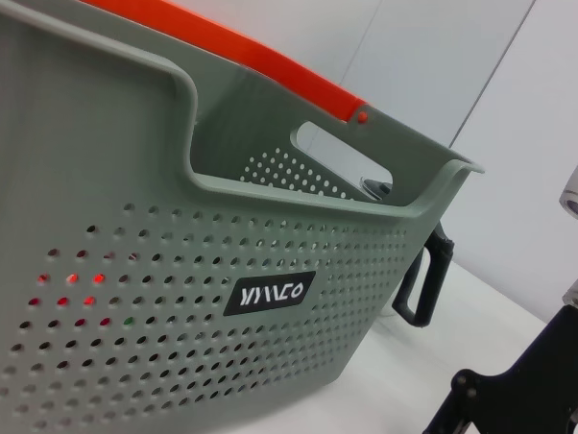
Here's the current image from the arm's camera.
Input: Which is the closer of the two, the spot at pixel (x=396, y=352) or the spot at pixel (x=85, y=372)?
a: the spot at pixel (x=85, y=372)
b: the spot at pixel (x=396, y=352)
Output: a
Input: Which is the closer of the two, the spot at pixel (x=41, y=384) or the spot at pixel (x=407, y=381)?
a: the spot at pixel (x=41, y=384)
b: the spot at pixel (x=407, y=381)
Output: a
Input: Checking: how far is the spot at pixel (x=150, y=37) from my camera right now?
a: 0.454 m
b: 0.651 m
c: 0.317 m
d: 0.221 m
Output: a
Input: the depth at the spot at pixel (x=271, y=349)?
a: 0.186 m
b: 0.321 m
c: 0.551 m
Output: b
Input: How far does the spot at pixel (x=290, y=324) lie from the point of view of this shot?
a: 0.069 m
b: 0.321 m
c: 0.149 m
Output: b
